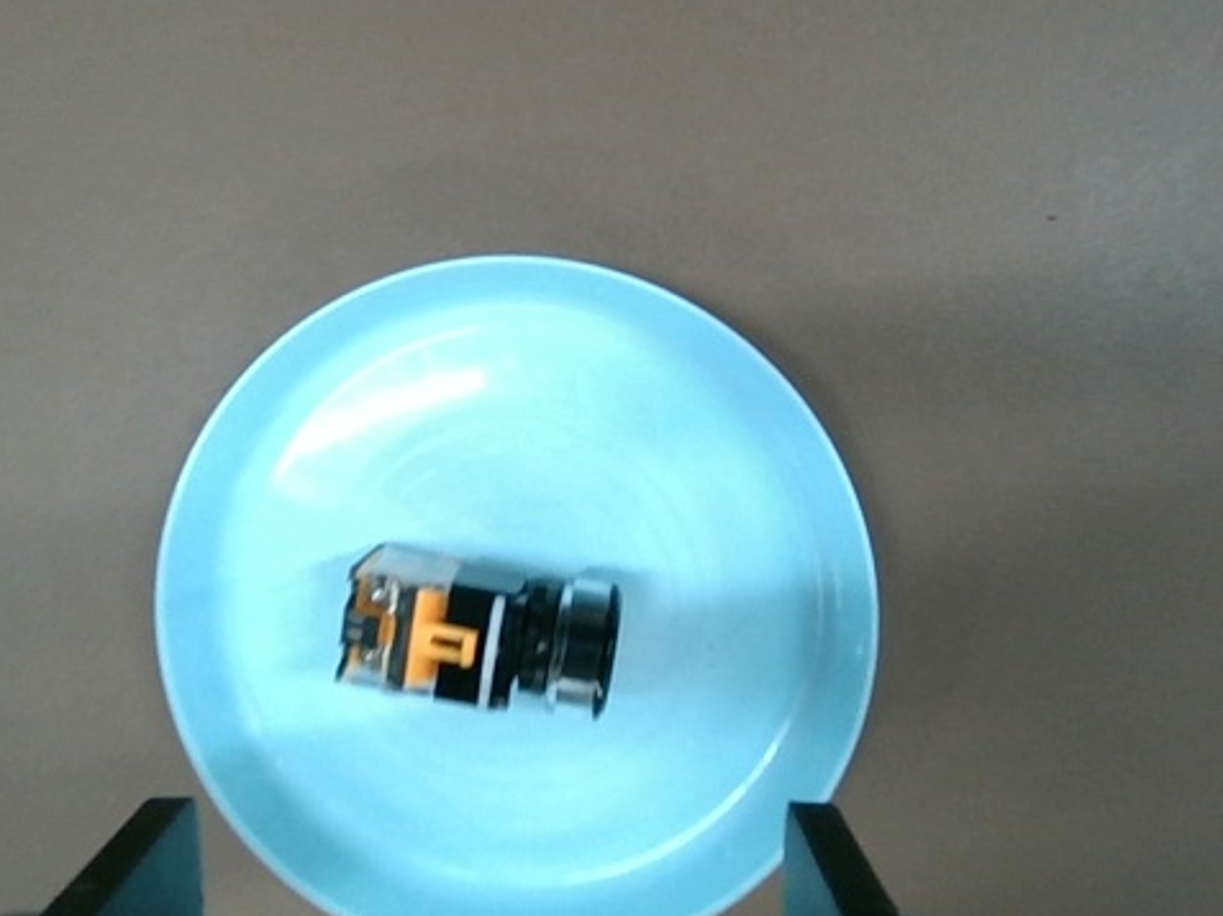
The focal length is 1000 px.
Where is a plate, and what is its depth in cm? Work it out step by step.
Location: (242, 753)
Opposite edges: (155, 613), (878, 613)
Size in the image = 878 - 155 = 723 px
Actual size ≈ 18.5 cm
Distance = focal length * actual size / size in the image = 1000 * 18.5 / 723 = 25.6 cm
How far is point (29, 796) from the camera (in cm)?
28.7
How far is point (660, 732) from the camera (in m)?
0.268
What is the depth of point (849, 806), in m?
0.271
